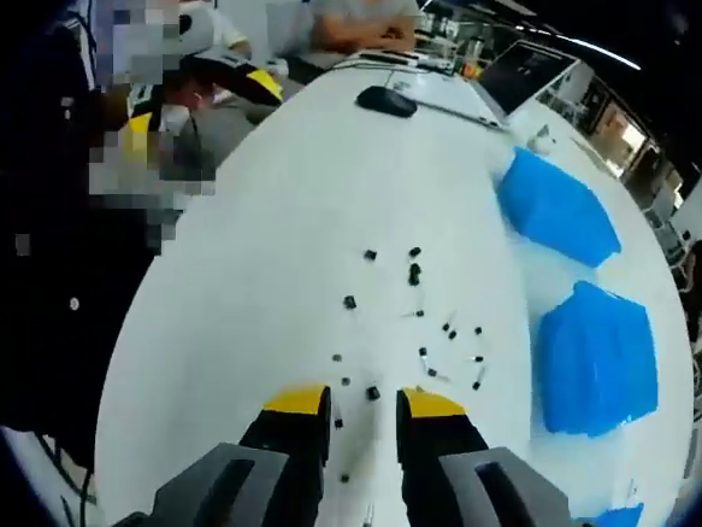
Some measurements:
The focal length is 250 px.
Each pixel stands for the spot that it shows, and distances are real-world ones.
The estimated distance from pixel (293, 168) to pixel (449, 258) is 17.6 cm.
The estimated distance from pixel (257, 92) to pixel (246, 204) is 10.4 cm.
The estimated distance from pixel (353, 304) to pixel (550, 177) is 32.1 cm.
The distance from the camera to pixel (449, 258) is 20.0 cm.
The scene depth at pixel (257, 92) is 17.6 cm.
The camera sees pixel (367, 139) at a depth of 29.3 cm.
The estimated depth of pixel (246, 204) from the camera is 21.2 cm.
